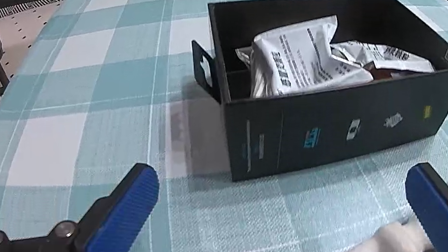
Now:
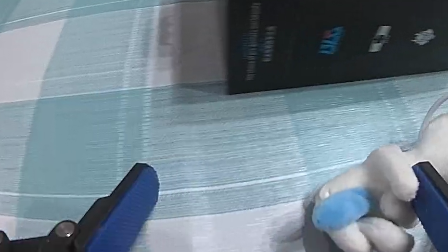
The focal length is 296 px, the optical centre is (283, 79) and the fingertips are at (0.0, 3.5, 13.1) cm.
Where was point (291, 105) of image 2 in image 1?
[284, 188]
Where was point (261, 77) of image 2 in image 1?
[258, 168]
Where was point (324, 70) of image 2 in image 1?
[309, 158]
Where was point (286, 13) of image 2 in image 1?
[271, 124]
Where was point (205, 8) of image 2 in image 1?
[209, 107]
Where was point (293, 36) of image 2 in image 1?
[280, 139]
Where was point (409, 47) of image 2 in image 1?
[382, 130]
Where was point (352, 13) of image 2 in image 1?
[326, 116]
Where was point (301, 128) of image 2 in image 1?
[293, 205]
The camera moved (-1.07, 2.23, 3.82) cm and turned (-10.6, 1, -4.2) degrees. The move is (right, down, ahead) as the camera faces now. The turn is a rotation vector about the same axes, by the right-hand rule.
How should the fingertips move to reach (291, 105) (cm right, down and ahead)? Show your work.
Match in image 1: (284, 188)
Lens distortion: too large to triangulate
Depth ≈ 15.9 cm
Right of the camera = (x − centre x) × depth ÷ focal length = (291 − 283) × 15.9 ÷ 296 = 0.4 cm
Down from the camera = (y − centre y) × depth ÷ focal length = (105 − 79) × 15.9 ÷ 296 = 1.4 cm
From the fingertips = (right, down, depth) − fingertips = (0.4, 1.4, 15.9) − (0.0, 3.5, 13.1) = (0.4, -2.1, 2.8) cm
Between the fingers? no
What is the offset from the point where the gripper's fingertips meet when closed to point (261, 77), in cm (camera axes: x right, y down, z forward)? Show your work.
Match in image 1: (258, 168)
Lens distortion: too large to triangulate
Depth ≈ 15.2 cm
Right of the camera = (x − centre x) × depth ÷ focal length = (261 − 283) × 15.2 ÷ 296 = -1.1 cm
Down from the camera = (y − centre y) × depth ÷ focal length = (77 − 79) × 15.2 ÷ 296 = -0.1 cm
From the fingertips = (right, down, depth) − fingertips = (-1.1, -0.1, 15.2) − (0.0, 3.5, 13.1) = (-1.1, -3.6, 2.1) cm
Between the fingers? no
